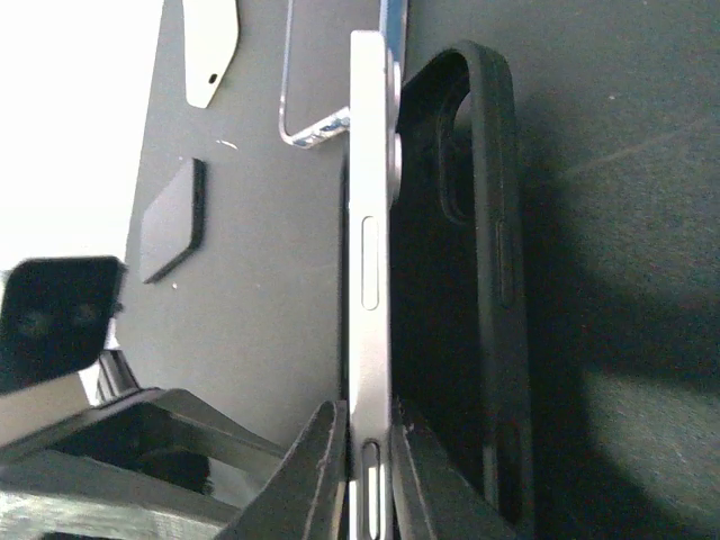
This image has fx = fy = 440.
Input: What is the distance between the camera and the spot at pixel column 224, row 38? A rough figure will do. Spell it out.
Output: thirty centimetres
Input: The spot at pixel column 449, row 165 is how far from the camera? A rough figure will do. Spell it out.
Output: twelve centimetres
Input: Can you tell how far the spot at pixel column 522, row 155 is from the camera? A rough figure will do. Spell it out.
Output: eleven centimetres
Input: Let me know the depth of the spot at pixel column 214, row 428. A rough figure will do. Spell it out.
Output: fifteen centimetres
